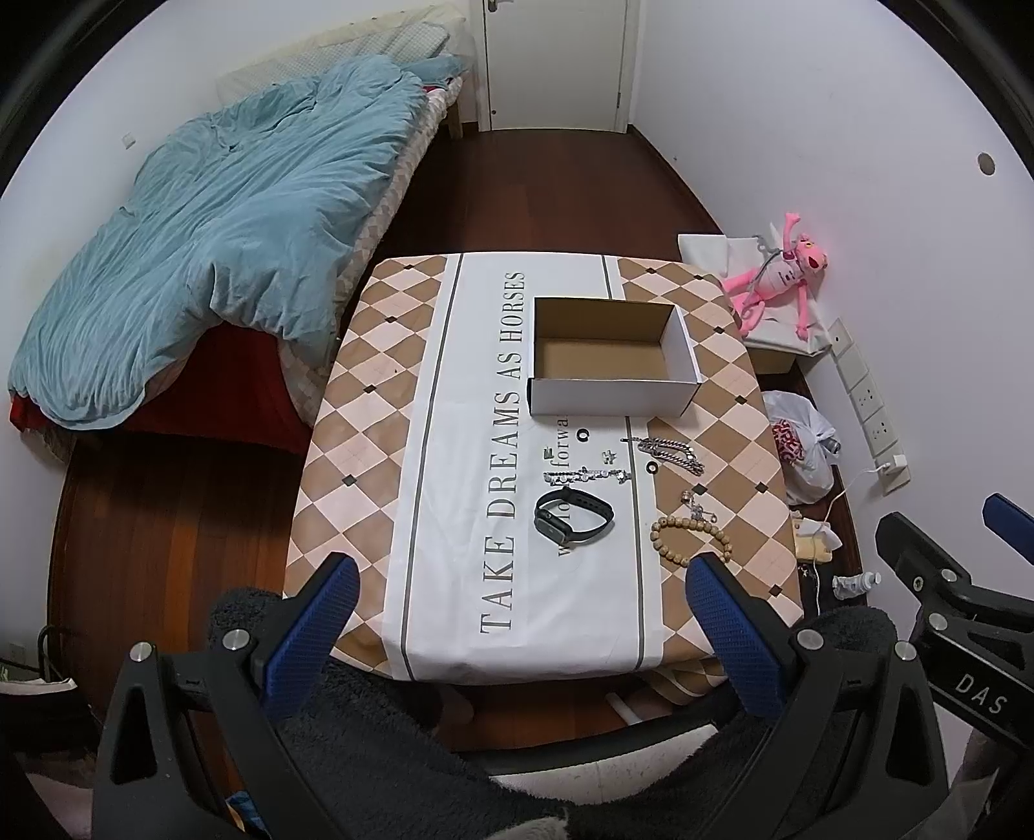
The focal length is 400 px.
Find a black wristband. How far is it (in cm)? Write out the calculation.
Pixel: (550, 526)
Edge pixels: (559, 545), (583, 491)
Span in the image = sqrt((583 - 559)^2 + (545 - 491)^2) = 59 px
Actual span ≈ 5.8 cm
Distance = focal length * actual span / span in the image = 400 * 5.8 / 59 = 39.3 cm
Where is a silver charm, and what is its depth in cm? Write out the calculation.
Pixel: (554, 479)
Edge pixels: (543, 477), (631, 474)
Span in the image = sqrt((631 - 543)^2 + (477 - 474)^2) = 88 px
Actual span ≈ 9.3 cm
Distance = focal length * actual span / span in the image = 400 * 9.3 / 88 = 42.3 cm
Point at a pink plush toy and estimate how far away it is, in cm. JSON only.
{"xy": [802, 260], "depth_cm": 73.3}
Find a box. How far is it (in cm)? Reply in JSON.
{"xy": [605, 357], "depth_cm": 48.0}
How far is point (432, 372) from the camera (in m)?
0.47
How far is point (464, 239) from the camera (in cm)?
132.2
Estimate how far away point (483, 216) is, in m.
1.40
